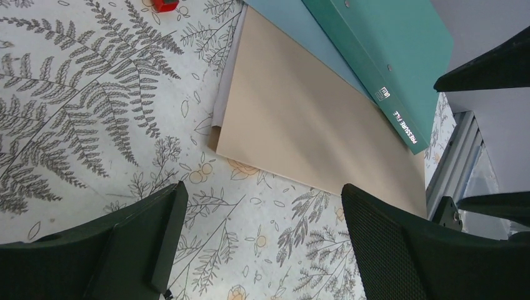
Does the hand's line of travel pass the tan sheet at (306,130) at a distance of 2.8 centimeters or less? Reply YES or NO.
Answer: NO
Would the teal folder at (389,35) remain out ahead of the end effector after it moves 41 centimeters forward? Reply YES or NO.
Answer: NO
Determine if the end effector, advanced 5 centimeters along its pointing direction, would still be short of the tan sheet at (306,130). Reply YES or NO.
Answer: YES
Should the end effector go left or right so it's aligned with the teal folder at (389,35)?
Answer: right
